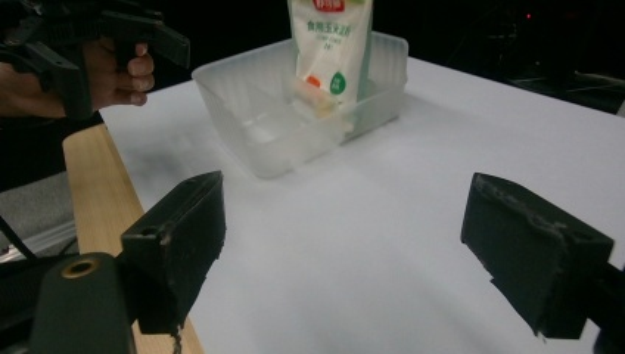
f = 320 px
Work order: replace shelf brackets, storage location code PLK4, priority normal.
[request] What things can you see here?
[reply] I can see a plastic bin, a packet, a white table, black gripper jaws, a wooden edge and a hand holding a black device.
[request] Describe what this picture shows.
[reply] A clear plastic bin holding a white and green packet sits on a white table, with black gripper jaws in the foreground and a hand holding a black device at the upper left.
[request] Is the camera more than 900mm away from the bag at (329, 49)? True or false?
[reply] false
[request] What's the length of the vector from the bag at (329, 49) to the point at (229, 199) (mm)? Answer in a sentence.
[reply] Between the bag at (329, 49) and the point at (229, 199), the distance is 205mm.
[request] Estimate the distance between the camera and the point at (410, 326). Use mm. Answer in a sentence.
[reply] The image puts the point at (410, 326) at a depth of 214mm.
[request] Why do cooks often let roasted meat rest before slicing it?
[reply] Resting helps the meat keep more of its juices when it is cut.
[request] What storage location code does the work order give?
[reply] The storage location code is PLK4.
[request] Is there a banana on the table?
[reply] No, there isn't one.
